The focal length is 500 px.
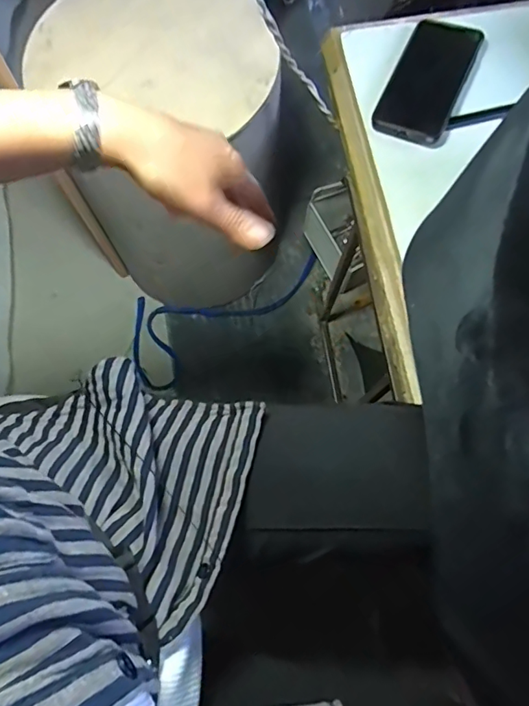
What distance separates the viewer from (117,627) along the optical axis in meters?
0.234

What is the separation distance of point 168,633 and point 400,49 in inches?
24.02

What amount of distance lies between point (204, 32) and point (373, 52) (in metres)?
0.209

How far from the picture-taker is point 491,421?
0.263m

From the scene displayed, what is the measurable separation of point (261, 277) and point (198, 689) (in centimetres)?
72.4

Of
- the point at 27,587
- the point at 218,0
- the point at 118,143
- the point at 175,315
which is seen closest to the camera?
the point at 27,587

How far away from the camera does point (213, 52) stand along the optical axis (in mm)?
600

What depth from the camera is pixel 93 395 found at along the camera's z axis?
411mm

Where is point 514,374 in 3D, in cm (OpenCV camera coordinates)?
(12.6, 1.1, 25.1)

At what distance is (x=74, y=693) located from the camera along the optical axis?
6.47 inches

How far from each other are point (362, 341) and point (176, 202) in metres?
0.659

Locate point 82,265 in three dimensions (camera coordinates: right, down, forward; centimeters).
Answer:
(-36.5, -17.5, 99.5)

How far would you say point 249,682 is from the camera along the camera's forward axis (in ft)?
1.424

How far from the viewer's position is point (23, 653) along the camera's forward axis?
0.167 m

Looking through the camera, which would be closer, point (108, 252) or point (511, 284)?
point (511, 284)

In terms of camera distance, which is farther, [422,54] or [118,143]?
[422,54]

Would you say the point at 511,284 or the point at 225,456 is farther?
the point at 225,456

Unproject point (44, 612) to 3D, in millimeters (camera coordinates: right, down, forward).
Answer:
(-79, 93, 179)

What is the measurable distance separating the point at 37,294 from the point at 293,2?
86.1 centimetres

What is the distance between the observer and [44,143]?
282 millimetres

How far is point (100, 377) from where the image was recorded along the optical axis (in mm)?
402

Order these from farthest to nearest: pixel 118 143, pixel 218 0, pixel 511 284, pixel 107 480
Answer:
1. pixel 218 0
2. pixel 107 480
3. pixel 118 143
4. pixel 511 284

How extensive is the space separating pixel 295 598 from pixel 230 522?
20.5 cm
